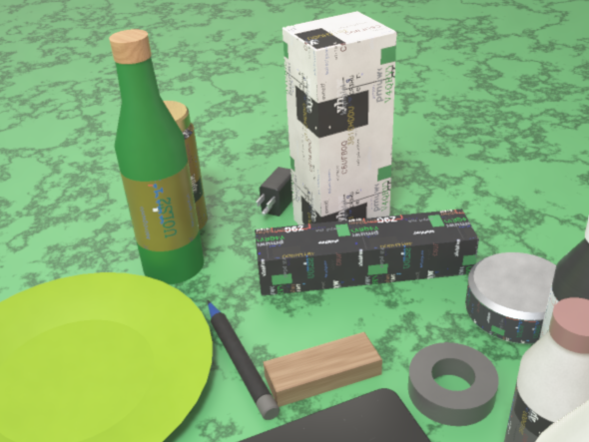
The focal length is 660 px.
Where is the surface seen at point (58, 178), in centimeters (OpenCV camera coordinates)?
(-28.7, -5.2, 80.2)

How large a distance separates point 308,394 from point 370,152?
232 millimetres

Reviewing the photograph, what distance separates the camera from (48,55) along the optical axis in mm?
1150

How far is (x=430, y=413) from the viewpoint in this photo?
0.485 meters

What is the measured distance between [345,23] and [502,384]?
32.8cm

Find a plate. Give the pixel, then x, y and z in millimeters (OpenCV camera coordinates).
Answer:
[62, 384], at (-185, 131, 527)

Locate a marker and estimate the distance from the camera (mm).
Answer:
(244, 364), 522 mm

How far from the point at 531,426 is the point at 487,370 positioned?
10.9 centimetres

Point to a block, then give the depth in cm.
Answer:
(321, 368), 50.9 cm

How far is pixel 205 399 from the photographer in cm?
51.3

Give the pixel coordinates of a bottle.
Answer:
[154,168]

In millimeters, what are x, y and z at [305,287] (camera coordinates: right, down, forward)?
(10, 61, 607)

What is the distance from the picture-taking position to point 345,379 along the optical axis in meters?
0.513

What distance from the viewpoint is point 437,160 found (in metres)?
0.791

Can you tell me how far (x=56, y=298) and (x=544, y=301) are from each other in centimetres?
42.1

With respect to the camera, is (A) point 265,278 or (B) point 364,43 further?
(A) point 265,278

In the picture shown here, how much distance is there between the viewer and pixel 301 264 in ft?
1.940

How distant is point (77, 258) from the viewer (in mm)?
668

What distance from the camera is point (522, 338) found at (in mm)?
536
